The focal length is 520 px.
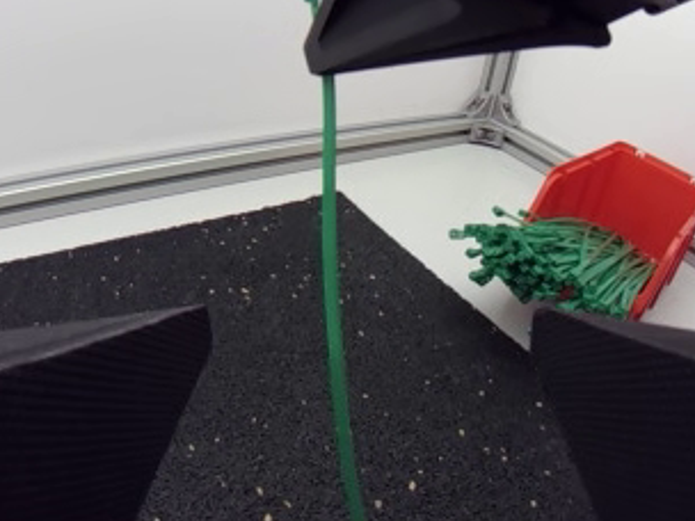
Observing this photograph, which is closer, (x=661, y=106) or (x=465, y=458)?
(x=465, y=458)

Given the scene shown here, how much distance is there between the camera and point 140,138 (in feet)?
1.818

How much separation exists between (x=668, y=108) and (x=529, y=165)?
0.247 meters

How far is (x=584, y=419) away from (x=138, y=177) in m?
0.535

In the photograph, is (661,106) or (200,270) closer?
(200,270)

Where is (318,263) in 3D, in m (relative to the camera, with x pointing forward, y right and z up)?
(0.484, -0.027, -0.003)

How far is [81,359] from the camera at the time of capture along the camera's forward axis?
67 millimetres

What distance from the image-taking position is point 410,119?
29.85 inches

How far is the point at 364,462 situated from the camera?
0.317 meters

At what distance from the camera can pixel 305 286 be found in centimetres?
45.5

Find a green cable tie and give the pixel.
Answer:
(334,268)

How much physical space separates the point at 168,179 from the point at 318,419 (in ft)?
1.137

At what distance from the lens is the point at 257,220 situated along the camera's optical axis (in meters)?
0.525

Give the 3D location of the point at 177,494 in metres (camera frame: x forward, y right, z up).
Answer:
(0.277, -0.101, -0.143)

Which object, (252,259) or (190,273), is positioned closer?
(190,273)

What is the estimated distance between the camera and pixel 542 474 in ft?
1.046

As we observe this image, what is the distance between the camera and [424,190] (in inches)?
25.91

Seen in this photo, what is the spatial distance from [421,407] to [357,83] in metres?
0.481
